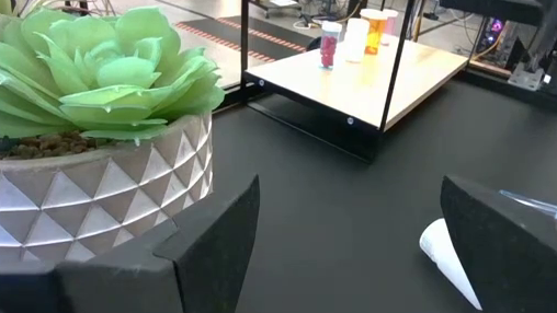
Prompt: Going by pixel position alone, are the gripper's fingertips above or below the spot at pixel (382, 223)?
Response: Above

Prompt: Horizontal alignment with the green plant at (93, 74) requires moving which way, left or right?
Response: Left

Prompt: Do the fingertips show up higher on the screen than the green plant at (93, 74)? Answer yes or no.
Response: No

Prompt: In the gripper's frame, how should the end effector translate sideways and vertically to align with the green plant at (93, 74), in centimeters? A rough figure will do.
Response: Left by 10 centimeters, then up by 3 centimeters

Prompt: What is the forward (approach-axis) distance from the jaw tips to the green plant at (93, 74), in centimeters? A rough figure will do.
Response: 4 centimeters

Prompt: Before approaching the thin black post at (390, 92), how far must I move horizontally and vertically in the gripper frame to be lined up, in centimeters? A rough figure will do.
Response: Right by 6 centimeters, then down by 4 centimeters

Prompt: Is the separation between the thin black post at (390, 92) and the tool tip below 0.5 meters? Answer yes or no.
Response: Yes

